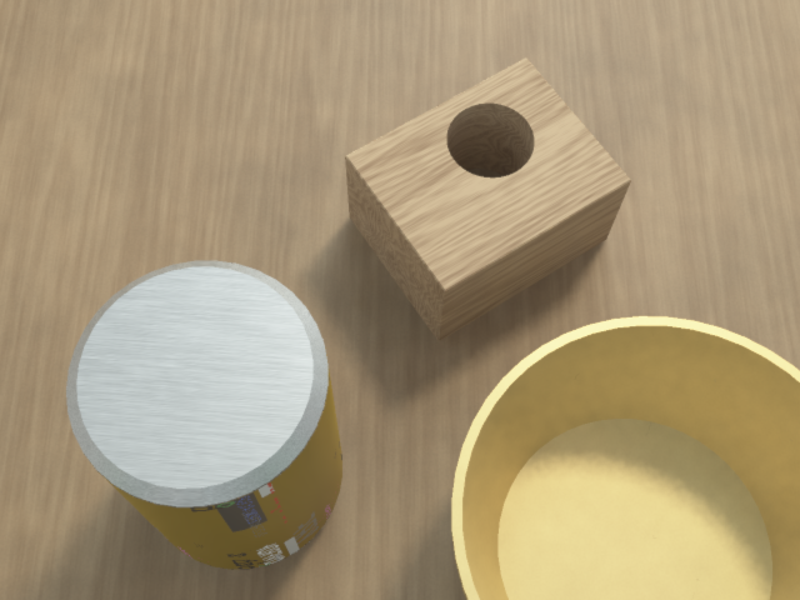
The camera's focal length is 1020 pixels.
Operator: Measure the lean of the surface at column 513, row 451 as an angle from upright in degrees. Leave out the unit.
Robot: 26
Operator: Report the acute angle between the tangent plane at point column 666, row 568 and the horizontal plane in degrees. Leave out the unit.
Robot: 0
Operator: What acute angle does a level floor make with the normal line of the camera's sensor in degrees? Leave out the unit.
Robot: 66
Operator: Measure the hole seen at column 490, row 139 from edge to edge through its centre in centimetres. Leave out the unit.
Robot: 3.4
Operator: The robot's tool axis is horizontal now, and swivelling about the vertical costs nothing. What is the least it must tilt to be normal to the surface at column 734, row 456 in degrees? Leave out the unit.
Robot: 29
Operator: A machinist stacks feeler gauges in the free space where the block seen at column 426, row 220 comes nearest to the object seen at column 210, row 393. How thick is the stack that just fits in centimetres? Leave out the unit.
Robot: 5.4
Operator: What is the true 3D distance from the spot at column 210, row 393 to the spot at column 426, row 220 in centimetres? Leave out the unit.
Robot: 12.5
